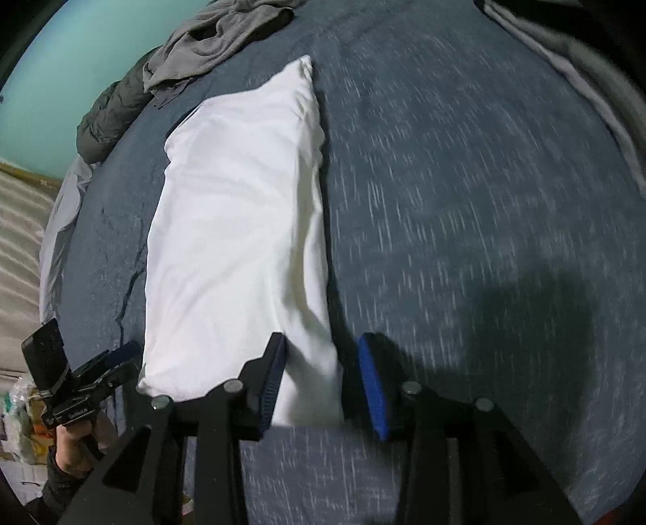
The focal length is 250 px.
Input: From this vantage point, how far off is the spot at pixel (311, 189)?
[A] 0.08 m [B] 0.17 m
Output: [B] 0.17 m
Input: Taking depth into account, what's the distance between the spot at pixel (427, 312) and the blue bedspread seen at (464, 202)?
[A] 0.23 m [B] 0.16 m [C] 0.07 m [D] 0.10 m
Output: [C] 0.07 m
Input: Depth to the blue bedspread seen at (464, 202), please.
[A] 0.25 m [B] 0.13 m
Output: [B] 0.13 m
Input: Which one is more in the foreground, the spot at pixel (193, 221) or the spot at pixel (427, 312)?
[A] the spot at pixel (427, 312) [B] the spot at pixel (193, 221)
Output: [A] the spot at pixel (427, 312)
Input: In the actual world, the spot at pixel (311, 189) is how far from the spot at pixel (339, 277)?
[A] 0.05 m [B] 0.07 m [C] 0.10 m [D] 0.03 m
Output: [B] 0.07 m
Input: What is the true 3D distance from the spot at pixel (312, 329) to the spot at pixel (387, 363)?
[A] 0.52 m [B] 0.06 m [C] 0.25 m [D] 0.12 m
Output: [B] 0.06 m
